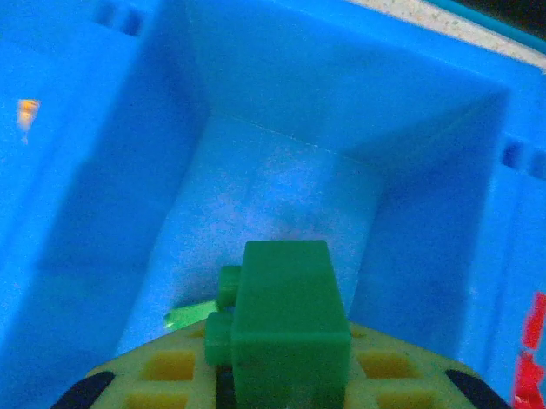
**Question:** Is the camera closer to point 154,78 than to point 457,355? Yes or no?
**Answer:** no

**Question:** Tell me: point 242,234 or point 62,201, which is nearer the camera?
**Answer:** point 62,201

**Question:** Is point 46,163 further away from the camera than point 327,95? Yes or no?
**Answer:** no

**Question:** Looking at this photo, what's the depth of point 488,99 (mm)?
**Answer:** about 131 mm

